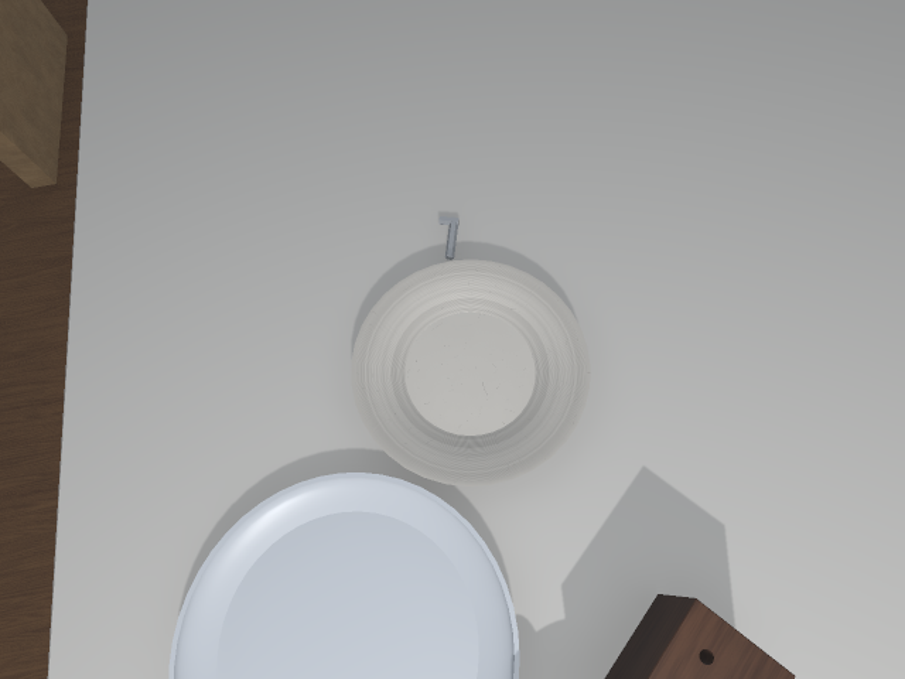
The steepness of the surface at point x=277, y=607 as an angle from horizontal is 0 degrees.
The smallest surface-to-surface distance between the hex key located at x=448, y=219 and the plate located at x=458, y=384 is 1.7 centimetres.
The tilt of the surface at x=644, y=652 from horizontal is 90 degrees.
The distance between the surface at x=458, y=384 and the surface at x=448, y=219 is 13.3 centimetres.
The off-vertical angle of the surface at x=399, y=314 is 66 degrees.
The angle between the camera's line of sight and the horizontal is 68 degrees.
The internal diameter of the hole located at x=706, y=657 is 0.7 centimetres.
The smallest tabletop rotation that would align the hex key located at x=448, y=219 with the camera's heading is 10 degrees.
